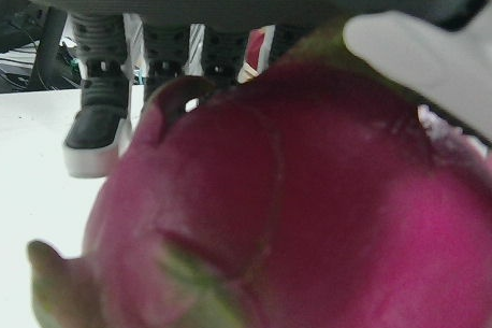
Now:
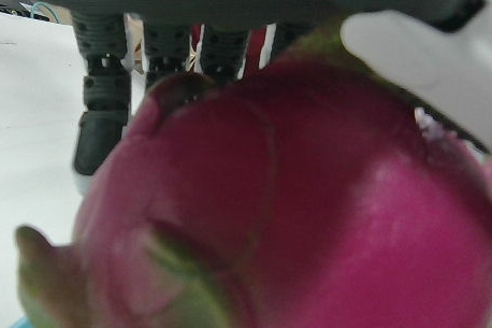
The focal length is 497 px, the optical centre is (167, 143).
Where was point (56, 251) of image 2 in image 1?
on the gripper
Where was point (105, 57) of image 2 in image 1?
moved
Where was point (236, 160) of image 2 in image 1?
moved
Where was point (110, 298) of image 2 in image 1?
moved
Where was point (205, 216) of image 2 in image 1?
moved
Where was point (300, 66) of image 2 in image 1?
on the gripper
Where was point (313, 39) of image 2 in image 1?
on the gripper
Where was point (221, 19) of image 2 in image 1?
on the gripper
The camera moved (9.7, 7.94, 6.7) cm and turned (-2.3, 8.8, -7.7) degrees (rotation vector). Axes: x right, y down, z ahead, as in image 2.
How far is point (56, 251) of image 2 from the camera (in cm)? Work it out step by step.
In image 1: it moves with the camera, so can't triangulate
Depth: about 10.6 cm
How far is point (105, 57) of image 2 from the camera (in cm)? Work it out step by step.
In image 1: it moved, so can't triangulate
Depth: about 16.2 cm
